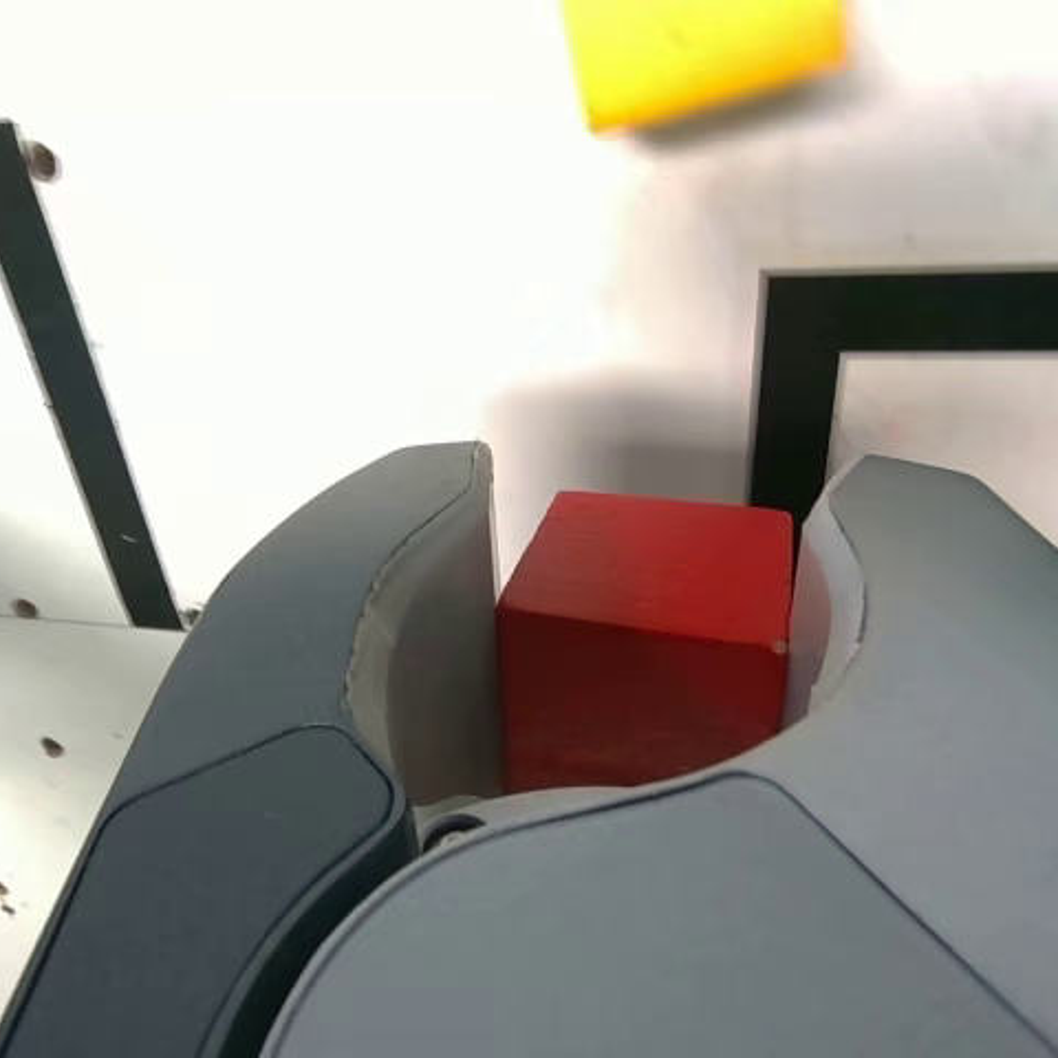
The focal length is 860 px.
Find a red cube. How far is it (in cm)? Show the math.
Pixel: (642, 607)
Endpoints: (499, 640), (786, 653)
Size in the image = sqrt((786 - 499)^2 + (653 - 640)^2) = 287 px
True size: about 3.8 cm
Depth = focal length * true size / size in the image = 860 * 3.8 / 287 = 11.4 cm
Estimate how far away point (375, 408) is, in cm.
21.9
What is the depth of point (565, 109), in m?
0.174
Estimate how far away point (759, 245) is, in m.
0.179
